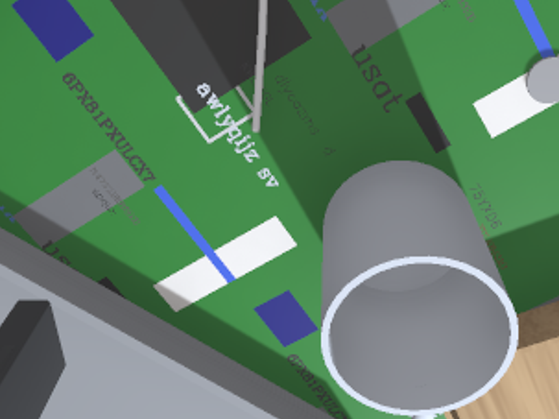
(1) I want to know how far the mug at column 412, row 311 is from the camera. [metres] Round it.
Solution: It's about 0.35 metres away.
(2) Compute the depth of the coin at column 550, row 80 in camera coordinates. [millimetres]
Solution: Around 310 millimetres.
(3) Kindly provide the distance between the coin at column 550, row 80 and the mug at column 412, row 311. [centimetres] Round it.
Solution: ~13 centimetres
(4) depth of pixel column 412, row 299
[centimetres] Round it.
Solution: Roughly 35 centimetres from the viewpoint.
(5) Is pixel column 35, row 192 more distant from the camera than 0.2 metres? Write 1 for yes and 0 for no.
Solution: 1
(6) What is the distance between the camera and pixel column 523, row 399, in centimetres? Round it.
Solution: It's about 39 centimetres away.
